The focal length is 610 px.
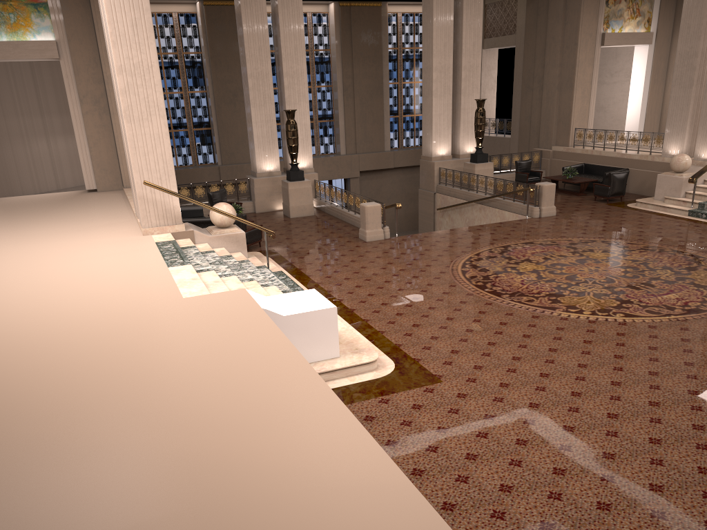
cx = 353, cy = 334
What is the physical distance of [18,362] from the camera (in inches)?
227

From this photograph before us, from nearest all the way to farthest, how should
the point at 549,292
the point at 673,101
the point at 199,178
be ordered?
the point at 549,292 → the point at 673,101 → the point at 199,178

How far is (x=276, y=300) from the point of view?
7654 millimetres

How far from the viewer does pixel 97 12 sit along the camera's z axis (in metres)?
14.3

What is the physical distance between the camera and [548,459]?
5.61 meters

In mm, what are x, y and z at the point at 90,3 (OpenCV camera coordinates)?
(-6121, -7732, 14173)

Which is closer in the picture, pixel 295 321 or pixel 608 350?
pixel 295 321

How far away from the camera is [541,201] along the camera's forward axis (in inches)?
607

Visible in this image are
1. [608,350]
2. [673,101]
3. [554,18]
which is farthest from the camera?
[554,18]

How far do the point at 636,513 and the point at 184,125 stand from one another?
22442mm

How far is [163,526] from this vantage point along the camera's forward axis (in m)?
3.48

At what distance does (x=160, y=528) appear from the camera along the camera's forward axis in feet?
11.4

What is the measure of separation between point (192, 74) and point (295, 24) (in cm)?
763

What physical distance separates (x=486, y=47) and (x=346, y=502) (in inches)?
959

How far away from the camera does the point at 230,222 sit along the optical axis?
11.6 metres

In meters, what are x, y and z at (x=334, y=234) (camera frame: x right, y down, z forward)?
(-0.46, -2.40, 14.63)

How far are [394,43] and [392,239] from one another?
15.1 m

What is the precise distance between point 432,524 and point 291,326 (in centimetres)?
414

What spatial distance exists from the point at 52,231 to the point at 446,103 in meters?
12.7

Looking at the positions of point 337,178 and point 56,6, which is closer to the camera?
point 56,6

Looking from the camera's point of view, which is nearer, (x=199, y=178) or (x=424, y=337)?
(x=424, y=337)

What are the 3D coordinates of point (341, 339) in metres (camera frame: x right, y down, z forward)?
(-0.16, 0.07, 8.10)

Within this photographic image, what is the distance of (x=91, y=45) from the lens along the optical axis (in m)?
15.0
